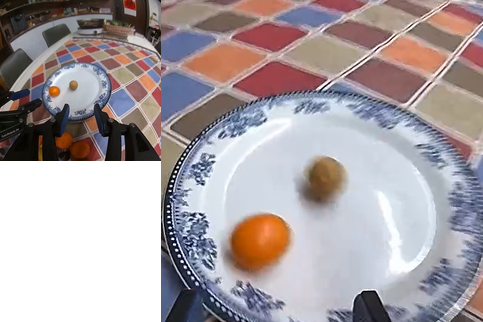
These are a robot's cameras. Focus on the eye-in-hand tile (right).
the small brown round fruit near (326, 177) - width = 26 mm
which farther the small orange fruit near (260, 241) or the small brown round fruit near (326, 177) = The small brown round fruit
